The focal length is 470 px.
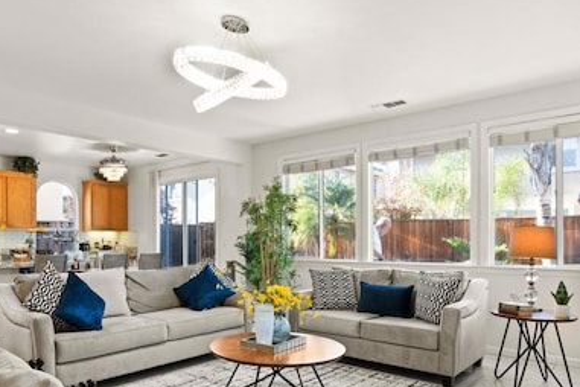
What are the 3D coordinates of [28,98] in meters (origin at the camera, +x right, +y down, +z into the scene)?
(-2.60, -0.95, 4.50)

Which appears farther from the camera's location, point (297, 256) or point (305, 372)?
point (297, 256)

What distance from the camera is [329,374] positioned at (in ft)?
13.5

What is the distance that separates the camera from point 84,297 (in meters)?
3.65

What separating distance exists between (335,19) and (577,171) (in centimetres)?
313

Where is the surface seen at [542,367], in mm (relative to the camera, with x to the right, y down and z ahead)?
(2219, 1569, 4410)

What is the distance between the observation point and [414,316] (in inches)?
179

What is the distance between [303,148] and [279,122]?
0.79m

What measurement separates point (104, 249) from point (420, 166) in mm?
6015

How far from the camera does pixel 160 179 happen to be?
8.71 meters

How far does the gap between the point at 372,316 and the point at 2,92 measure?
4.15 meters

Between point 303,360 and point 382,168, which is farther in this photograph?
point 382,168

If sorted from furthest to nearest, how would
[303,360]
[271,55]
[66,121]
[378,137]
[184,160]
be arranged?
[184,160] > [378,137] > [66,121] > [271,55] > [303,360]

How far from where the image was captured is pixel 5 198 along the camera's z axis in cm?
722

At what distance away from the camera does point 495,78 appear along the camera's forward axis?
4804mm

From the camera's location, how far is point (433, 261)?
228 inches

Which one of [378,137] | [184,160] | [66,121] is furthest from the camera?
[184,160]

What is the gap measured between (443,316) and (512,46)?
2174mm

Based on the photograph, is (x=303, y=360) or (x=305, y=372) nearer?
(x=303, y=360)

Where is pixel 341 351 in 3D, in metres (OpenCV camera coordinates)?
(0.35, 1.10, 3.26)

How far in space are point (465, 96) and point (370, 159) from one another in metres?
1.33

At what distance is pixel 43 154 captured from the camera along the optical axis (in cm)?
761

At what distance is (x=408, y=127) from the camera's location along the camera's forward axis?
5976 mm
